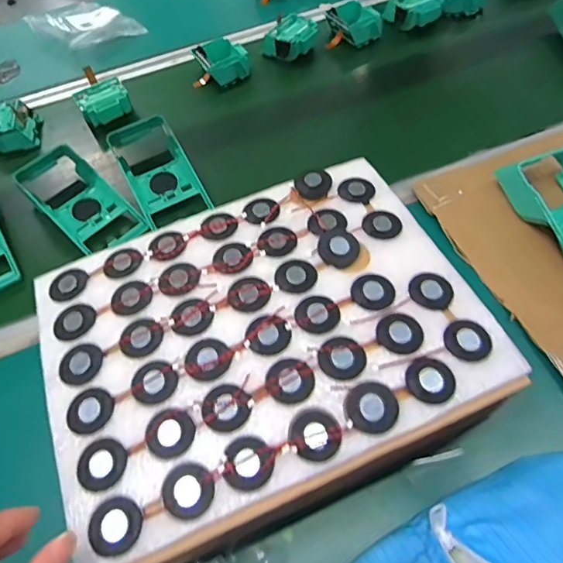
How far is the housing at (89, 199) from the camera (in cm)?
58.7
